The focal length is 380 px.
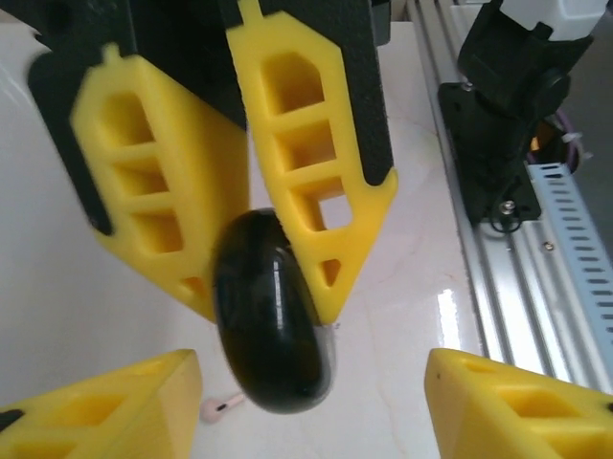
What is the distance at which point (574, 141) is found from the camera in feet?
1.37

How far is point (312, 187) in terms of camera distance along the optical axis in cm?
7.9

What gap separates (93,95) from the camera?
73 millimetres

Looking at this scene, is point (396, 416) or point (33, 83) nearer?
point (33, 83)

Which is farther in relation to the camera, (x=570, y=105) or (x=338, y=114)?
(x=570, y=105)

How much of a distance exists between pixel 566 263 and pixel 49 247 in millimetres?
490

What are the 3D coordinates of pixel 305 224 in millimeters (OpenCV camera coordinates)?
(0, -1, 80)

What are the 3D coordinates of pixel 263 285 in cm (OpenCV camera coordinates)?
(-0.9, 1.1, 7.6)

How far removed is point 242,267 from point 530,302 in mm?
328

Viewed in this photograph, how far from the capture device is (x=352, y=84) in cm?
6.8

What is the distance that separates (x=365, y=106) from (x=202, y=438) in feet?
0.93

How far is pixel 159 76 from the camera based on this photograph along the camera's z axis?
73 mm

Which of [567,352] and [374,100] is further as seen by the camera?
[567,352]

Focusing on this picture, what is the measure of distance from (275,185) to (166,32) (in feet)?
0.13

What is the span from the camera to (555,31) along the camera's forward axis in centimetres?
26.6

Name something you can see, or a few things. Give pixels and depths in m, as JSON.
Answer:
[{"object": "glossy charging case", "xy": [272, 325], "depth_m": 0.075}]

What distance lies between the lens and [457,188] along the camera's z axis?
0.39 metres

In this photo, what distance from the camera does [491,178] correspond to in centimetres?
37.9
